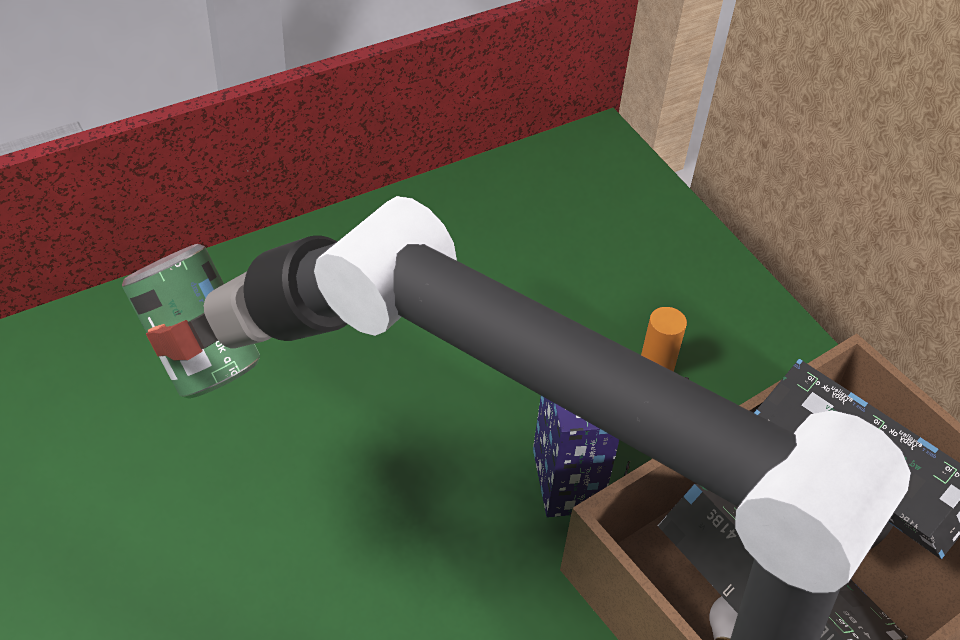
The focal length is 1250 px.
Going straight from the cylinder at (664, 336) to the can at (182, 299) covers 61 cm.
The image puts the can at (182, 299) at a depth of 100 cm.
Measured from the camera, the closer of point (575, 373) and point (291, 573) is point (575, 373).
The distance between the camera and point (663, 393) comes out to 70 cm.
